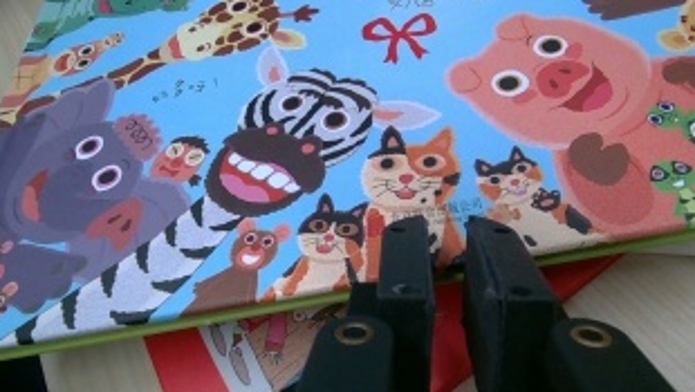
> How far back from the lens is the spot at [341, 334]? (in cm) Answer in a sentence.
Seen from the camera, the spot at [341, 334] lies at a depth of 6.5 cm.
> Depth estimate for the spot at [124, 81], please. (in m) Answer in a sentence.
From the viewpoint of this photo, the spot at [124, 81] is 0.165 m away.
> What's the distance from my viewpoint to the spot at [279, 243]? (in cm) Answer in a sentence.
The range from the camera to the spot at [279, 243] is 10.5 cm.
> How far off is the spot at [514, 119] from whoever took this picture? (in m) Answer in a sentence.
The depth of the spot at [514, 119] is 0.109 m.
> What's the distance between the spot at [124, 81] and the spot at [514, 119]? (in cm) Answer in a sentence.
The direct distance between the spot at [124, 81] and the spot at [514, 119] works out to 12.4 cm.
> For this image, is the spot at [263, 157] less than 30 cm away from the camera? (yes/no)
yes
